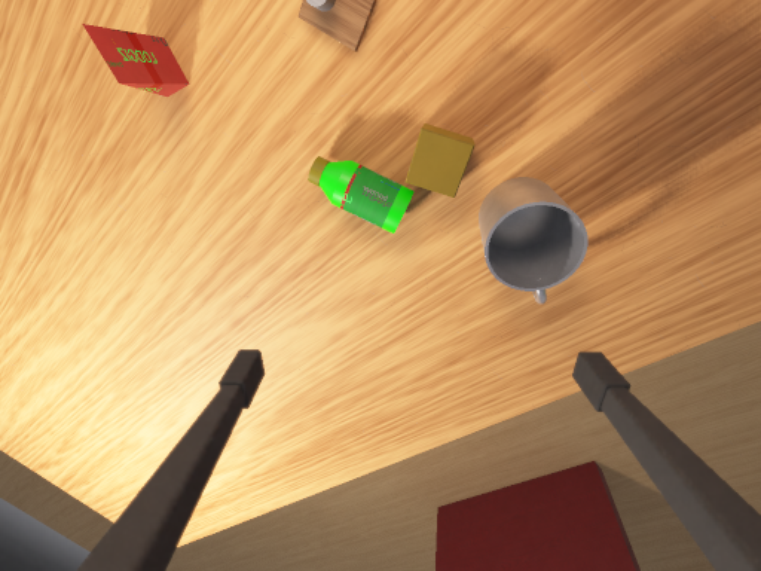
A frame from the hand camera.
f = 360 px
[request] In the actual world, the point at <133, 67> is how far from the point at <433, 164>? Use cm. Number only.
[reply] 30
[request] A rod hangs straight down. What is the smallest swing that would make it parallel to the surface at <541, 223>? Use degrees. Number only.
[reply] 90
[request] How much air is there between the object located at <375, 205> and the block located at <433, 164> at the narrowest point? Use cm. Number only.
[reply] 1
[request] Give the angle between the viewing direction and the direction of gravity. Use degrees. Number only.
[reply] 31
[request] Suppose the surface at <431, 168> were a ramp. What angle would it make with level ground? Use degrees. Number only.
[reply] 0
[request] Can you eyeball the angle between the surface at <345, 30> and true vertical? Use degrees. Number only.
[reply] 90
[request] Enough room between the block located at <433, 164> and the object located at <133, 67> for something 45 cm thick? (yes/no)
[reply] no
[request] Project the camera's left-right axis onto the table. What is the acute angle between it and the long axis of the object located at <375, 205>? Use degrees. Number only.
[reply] 24
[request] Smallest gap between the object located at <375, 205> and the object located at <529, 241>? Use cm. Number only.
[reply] 8
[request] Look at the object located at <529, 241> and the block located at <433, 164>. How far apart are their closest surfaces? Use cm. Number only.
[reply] 4
